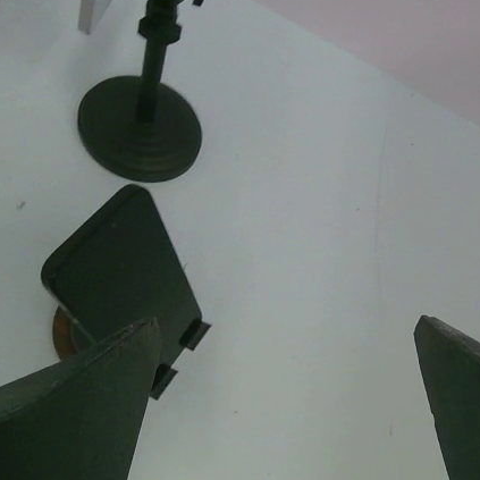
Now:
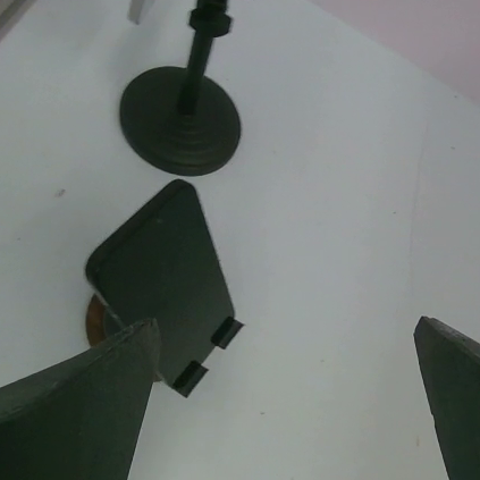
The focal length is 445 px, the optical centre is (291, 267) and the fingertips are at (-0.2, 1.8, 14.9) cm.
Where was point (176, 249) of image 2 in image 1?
[134, 252]
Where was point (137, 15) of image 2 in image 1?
[88, 25]
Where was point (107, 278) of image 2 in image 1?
[64, 283]
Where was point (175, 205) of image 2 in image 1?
[129, 210]
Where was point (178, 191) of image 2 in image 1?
[132, 195]
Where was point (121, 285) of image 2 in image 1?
[80, 289]
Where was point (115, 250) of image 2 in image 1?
[70, 255]
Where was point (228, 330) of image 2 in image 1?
[196, 332]
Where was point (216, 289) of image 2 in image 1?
[180, 292]
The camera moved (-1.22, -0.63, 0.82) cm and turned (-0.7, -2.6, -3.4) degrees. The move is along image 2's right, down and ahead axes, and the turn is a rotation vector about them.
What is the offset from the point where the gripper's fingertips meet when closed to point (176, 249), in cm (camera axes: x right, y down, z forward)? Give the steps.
Same point in image 1: (134, 252)
Lens distortion: small
With the camera's turn undone = (134, 252) rotated by (0.7, 2.6, 3.4) degrees = (158, 238)
Parallax in x = 158 - 176 = -18 px
Pixels from centre = 158 - 291 = -133 px
Depth = (focal length * move right - pixels from centre * move ahead) / parallax = (445 * (-1.22) - (-133) * 0.82) / (-18) = (-542.9 - (-109.06)) / (-18) = -433.84 / (-18) = 24.1 cm
Right of the camera = (x - centre x) * depth / focal length = (176 - 291) * 24.1 / 445 = -6.2 cm
Down from the camera = (y - centre y) * depth / focal length = (249 - 267) * 24.1 / 445 = -1.0 cm
Offset = (right, down, depth) - fingertips = (-6.2, -1.0, 24.1) - (-0.2, 1.8, 14.9) = (-6.0, -2.8, 9.2) cm
Between the fingers? no
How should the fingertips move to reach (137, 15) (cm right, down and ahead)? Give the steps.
Same point in image 1: (88, 25)
Lens distortion: small, but the parallax is too slight for a reliable depth
Estimated depth ~ 30.3 cm
Right of the camera ~ -10.6 cm
Down from the camera ~ -17.4 cm
Offset = (right, down, depth) - fingertips = (-10.6, -17.4, 30.3) - (-0.2, 1.8, 14.9) = (-10.4, -19.2, 15.4) cm
Between the fingers? no
